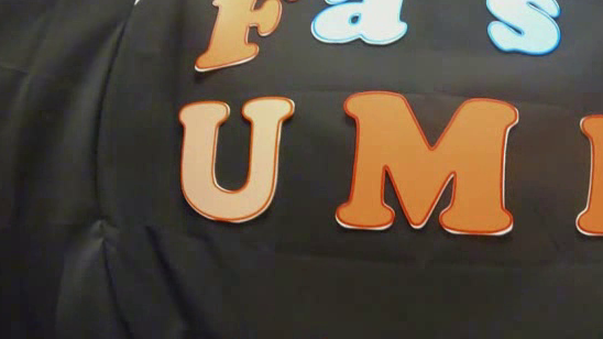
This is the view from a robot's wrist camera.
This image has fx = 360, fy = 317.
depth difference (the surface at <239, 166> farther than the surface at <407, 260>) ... 11.1 cm
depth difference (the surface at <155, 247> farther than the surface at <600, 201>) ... 33.0 cm
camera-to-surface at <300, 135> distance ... 67.3 cm
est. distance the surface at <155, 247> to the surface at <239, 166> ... 32.8 cm
